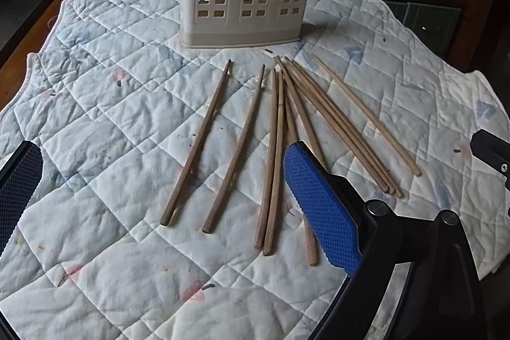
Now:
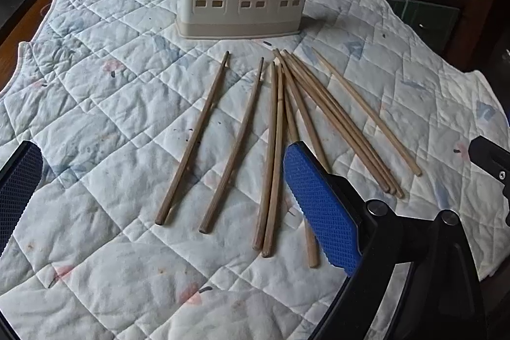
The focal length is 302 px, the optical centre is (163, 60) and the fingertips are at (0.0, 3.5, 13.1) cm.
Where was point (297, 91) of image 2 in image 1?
[297, 97]
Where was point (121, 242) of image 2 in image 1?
[128, 242]
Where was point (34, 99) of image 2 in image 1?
[43, 108]
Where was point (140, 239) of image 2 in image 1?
[145, 239]
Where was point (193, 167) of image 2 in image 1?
[196, 171]
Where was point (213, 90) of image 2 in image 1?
[215, 97]
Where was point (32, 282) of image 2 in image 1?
[42, 281]
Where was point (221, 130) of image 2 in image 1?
[223, 135]
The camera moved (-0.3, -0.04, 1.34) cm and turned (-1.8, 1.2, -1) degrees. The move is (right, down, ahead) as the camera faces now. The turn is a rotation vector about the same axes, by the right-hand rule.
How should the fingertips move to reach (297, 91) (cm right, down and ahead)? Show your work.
In image 1: (297, 97)
Lens distortion: too large to triangulate
Depth ≈ 31.4 cm
Right of the camera ≈ 15.0 cm
Down from the camera ≈ 3.6 cm
From the fingertips = (right, down, depth) - fingertips = (15.0, 3.6, 31.4) - (0.0, 3.5, 13.1) = (15.0, 0.1, 18.3) cm
Would closing now pinch that exact spot? no
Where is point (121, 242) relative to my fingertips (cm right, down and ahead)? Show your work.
In image 1: (128, 242)
Lens distortion: noticeable, but triangulation still works here
Without the rotation = (128, 242) rotated by (1.8, -1.2, 1) degrees = (119, 229)
Disparity in y = 229 - 242 = -13 px
Pixels from centre = 229 - 60 = 169 px
Depth = (focal length × move down - pixels from centre × move ahead) / disparity = (302 × (-0.04) - 169 × 1.34) / (-13) = (-12.08 - 226.46) / (-13) = -238.54 / (-13) = 18.3 cm
Right of the camera ≈ -3.0 cm
Down from the camera ≈ 12.8 cm
From the fingertips = (right, down, depth) - fingertips = (-3.0, 12.8, 18.3) - (0.0, 3.5, 13.1) = (-3.0, 9.3, 5.2) cm
Would closing now pinch that exact spot? no
